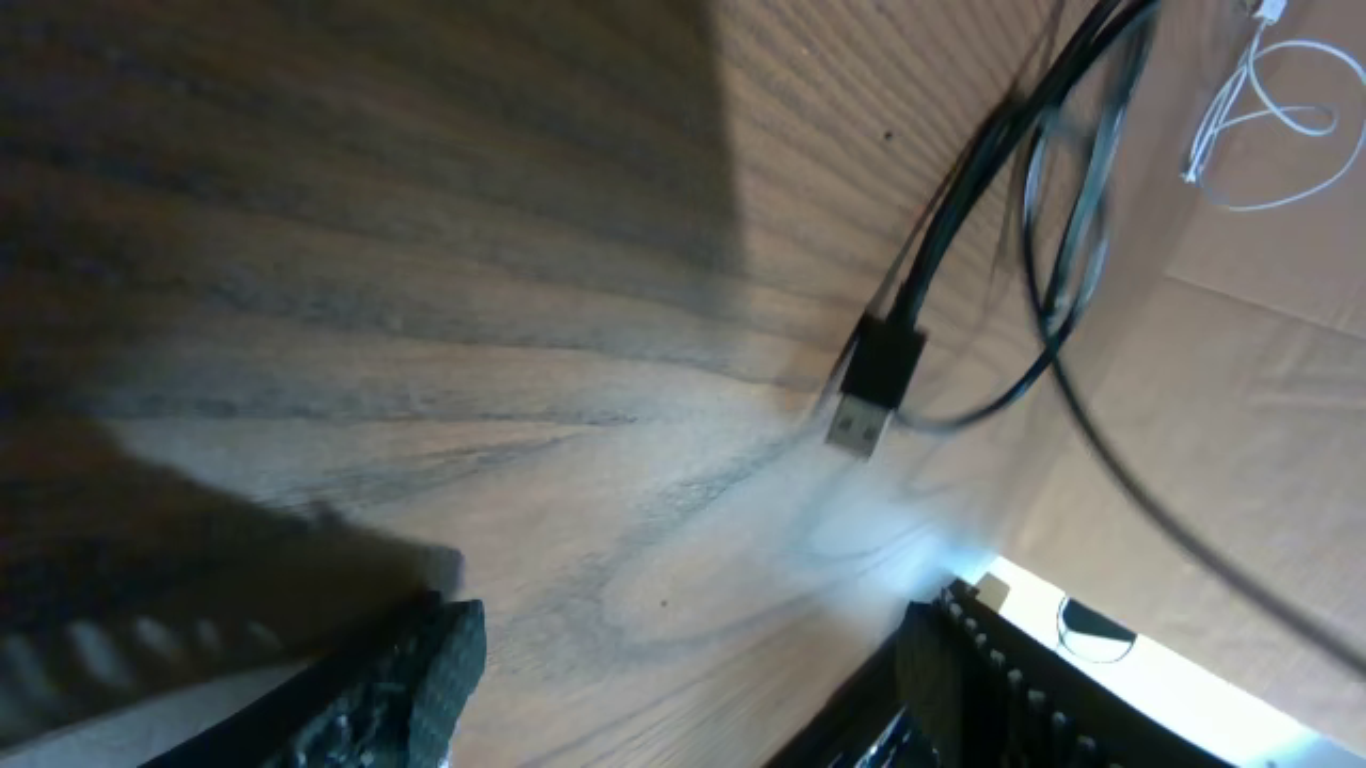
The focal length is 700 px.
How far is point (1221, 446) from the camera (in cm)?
79.0
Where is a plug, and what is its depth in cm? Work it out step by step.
Pixel: (888, 344)
Edges: (844, 379), (900, 397)
Apparent size = √((900 - 844)² + (397 - 379)²) = 59 px
Actual size ≈ 1.6 cm
Depth = focal length × actual size / apparent size = 700 × 1.6 / 59 = 19.0 cm
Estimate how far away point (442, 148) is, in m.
0.07
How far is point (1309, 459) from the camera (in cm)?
74.5
